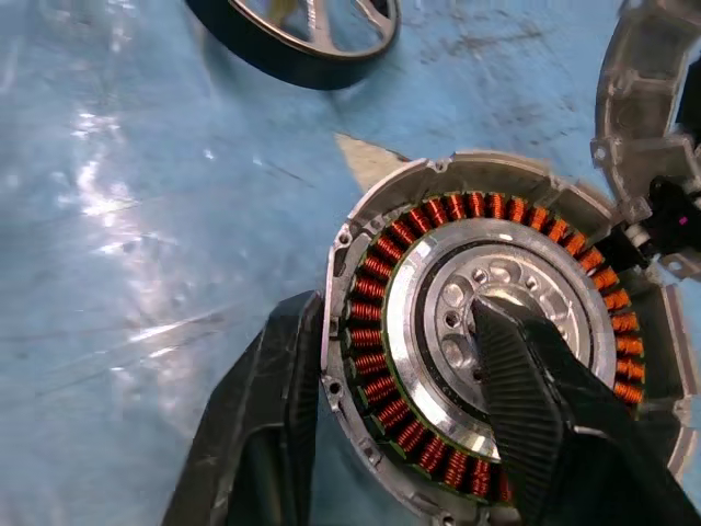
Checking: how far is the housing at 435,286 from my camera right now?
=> ~0.10 m
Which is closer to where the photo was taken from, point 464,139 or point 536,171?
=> point 536,171
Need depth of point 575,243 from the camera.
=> ~0.11 m
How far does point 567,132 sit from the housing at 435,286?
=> ~0.13 m
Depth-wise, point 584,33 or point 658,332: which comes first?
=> point 658,332
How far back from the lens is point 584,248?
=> ~0.11 m
